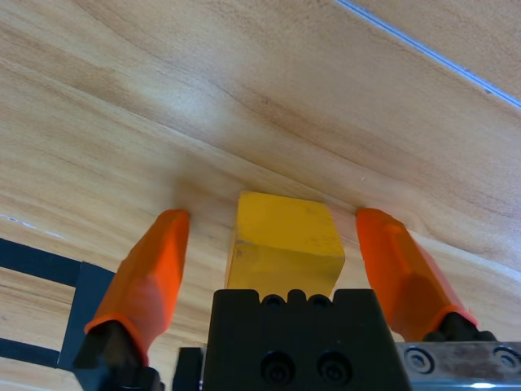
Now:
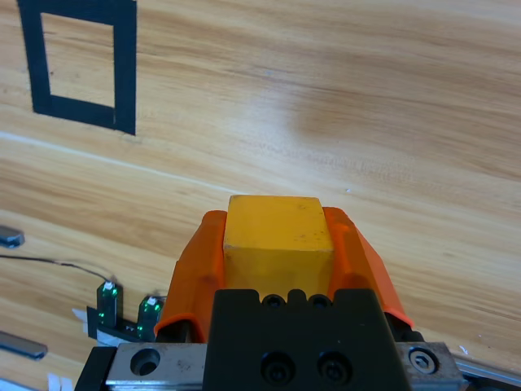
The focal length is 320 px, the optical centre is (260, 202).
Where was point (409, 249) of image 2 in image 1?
out of view
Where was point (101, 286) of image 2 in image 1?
out of view
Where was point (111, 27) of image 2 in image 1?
[74, 287]
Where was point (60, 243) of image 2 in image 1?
out of view
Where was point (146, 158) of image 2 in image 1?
out of view
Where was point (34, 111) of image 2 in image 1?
out of view
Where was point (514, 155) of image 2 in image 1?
out of view
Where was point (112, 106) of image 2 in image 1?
[58, 349]
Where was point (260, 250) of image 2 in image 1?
moved
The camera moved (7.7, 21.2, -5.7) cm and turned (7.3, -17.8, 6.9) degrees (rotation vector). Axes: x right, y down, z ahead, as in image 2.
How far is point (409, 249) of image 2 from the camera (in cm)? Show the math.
Same point in image 1: out of view, so can't triangulate
Estimated depth ≈ 26.9 cm
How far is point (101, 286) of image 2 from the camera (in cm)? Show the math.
Same point in image 1: out of view, so can't triangulate
Estimated depth ≈ 35.0 cm
